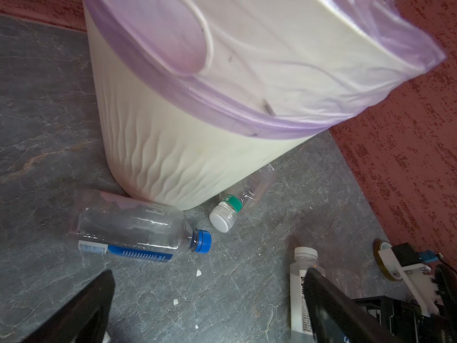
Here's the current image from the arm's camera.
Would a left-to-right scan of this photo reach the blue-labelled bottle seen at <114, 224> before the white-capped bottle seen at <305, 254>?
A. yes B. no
A
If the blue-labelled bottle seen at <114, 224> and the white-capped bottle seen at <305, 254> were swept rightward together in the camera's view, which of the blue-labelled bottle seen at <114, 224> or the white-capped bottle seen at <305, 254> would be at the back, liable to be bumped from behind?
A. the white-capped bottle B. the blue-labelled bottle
B
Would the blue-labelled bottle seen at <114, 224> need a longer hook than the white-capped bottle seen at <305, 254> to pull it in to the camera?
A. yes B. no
B
